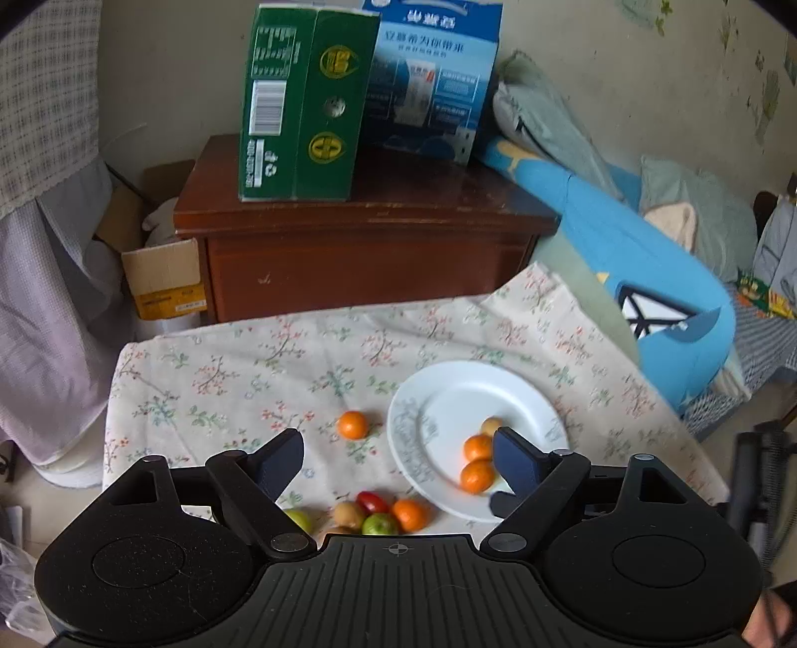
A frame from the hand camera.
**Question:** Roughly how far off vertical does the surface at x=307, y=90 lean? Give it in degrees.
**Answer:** About 3°

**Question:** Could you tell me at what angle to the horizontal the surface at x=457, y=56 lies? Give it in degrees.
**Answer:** About 84°

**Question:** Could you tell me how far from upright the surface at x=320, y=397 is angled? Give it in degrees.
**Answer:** About 90°

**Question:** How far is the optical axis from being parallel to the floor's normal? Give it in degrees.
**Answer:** About 48°

